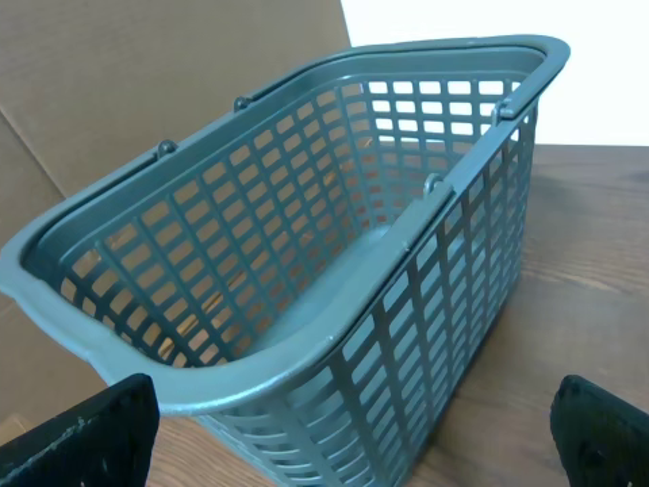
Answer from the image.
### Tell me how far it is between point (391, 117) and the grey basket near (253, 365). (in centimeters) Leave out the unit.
44.9

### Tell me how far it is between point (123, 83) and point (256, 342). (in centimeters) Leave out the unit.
34.3

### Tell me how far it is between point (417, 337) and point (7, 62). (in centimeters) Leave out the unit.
46.1

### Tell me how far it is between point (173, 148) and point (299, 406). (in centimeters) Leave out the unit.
30.2

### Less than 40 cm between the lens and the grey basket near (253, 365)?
Yep

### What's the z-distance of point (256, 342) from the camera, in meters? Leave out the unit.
0.541

